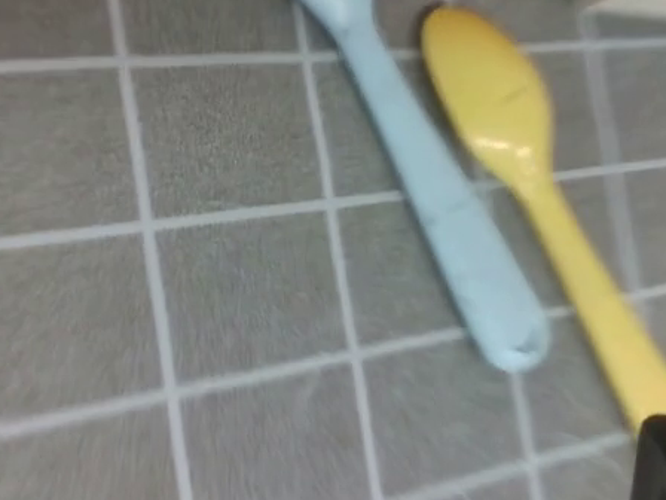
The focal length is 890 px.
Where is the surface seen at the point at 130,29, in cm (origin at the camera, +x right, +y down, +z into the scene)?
(-5.1, -5.6, 23.0)

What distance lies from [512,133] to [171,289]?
0.112m

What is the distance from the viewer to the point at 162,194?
22.6 cm

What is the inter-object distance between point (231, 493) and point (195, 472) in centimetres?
1.1

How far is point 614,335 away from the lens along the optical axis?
0.277m

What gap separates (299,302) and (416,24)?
0.092 metres

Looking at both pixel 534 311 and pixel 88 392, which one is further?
pixel 534 311

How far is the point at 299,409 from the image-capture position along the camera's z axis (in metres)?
0.231

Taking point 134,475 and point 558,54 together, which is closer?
point 134,475

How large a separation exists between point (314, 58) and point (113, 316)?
0.089 meters

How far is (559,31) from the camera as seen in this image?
288 millimetres

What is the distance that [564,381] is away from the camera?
268 mm

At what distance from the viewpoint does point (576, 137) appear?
0.935 ft

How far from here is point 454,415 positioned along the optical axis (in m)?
0.250

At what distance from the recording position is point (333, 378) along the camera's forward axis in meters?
0.236

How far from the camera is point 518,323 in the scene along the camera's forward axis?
254 mm

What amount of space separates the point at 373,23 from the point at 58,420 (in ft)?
0.447

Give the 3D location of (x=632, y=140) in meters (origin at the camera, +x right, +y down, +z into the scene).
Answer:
(0.099, -0.036, 0.295)

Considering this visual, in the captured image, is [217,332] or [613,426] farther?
[613,426]

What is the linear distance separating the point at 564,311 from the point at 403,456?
7.1cm

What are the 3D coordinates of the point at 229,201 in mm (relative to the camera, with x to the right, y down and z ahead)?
(-27, -12, 232)
